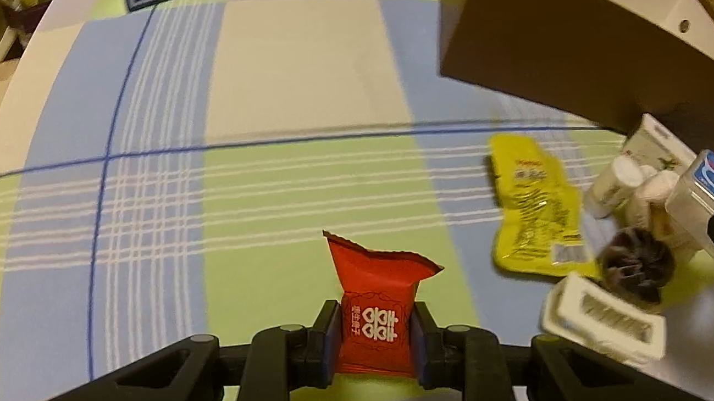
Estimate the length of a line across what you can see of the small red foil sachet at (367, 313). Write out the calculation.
True size ≈ 4.8 cm
Edges: (353, 372), (383, 251)
Apparent size = sqrt((383 - 353)^2 + (372 - 251)^2) = 125 px
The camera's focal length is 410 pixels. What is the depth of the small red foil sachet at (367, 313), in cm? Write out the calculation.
Depth = focal length * true size / apparent size = 410 * 4.8 / 125 = 15.7 cm
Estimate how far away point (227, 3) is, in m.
0.328
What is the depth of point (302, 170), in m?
0.256
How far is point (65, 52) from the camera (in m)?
0.268
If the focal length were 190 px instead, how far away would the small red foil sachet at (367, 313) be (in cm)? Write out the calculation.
Depth = focal length * true size / apparent size = 190 * 4.8 / 125 = 7.3 cm
